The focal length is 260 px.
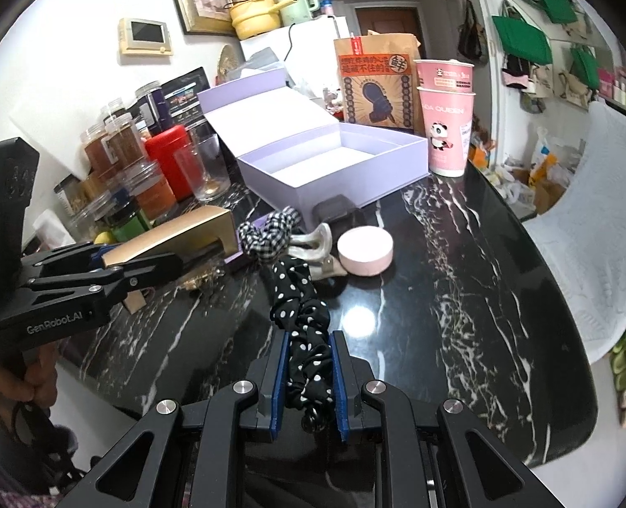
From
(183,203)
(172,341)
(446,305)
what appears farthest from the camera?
(183,203)

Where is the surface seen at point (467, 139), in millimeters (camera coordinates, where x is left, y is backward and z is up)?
(-222, -292, 169)

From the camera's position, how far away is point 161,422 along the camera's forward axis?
5.0 centimetres

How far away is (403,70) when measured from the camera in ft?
1.079

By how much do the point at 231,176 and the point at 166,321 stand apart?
1.222 feet

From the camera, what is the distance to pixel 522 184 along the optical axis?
1450mm

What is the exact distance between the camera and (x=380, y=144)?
1.335 ft

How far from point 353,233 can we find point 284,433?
0.586 feet

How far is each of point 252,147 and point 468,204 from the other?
0.361 meters

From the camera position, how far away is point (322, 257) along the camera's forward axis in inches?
7.82

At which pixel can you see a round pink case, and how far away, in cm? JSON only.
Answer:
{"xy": [366, 250], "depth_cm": 21.5}

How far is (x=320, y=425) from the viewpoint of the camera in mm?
86

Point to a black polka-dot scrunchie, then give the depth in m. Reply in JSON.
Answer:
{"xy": [302, 315], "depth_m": 0.119}

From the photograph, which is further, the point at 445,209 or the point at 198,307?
the point at 445,209

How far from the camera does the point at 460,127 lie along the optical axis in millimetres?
277

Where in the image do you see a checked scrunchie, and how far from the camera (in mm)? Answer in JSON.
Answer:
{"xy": [269, 234], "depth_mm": 205}

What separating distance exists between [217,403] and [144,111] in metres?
0.551

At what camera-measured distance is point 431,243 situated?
0.776 ft

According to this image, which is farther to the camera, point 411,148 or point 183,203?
point 183,203

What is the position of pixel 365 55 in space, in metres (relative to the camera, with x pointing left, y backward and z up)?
(-0.094, -0.347, 0.356)
